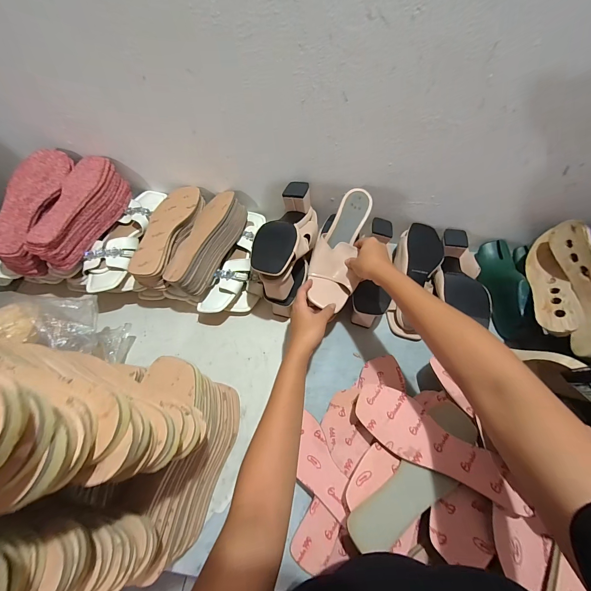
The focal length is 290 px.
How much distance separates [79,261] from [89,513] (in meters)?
0.473

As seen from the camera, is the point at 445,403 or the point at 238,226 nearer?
the point at 445,403

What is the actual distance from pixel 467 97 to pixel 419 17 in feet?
0.416

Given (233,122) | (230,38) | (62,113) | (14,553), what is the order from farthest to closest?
(62,113), (233,122), (230,38), (14,553)

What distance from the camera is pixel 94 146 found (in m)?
0.628

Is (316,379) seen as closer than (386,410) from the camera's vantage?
No

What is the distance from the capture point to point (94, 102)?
0.569m

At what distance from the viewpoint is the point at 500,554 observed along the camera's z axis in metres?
0.355

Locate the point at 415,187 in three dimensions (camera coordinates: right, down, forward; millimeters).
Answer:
(239, -214, 576)

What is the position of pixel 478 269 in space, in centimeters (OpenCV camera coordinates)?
(38.7, -5.5, 61.2)

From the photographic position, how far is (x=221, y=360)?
0.599 m

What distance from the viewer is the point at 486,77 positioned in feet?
1.305

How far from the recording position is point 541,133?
0.452m

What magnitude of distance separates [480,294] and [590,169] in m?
0.262

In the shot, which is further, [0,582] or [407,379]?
[407,379]

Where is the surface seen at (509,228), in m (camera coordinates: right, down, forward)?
(0.471, -0.148, 0.638)

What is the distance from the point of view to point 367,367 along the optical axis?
57.3cm

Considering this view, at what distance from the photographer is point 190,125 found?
0.548 metres

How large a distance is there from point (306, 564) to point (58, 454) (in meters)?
0.448

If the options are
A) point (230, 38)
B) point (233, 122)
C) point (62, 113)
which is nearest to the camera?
point (230, 38)

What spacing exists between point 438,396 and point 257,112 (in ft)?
1.888

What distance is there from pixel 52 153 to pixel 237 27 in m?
0.495

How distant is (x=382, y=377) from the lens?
539 millimetres
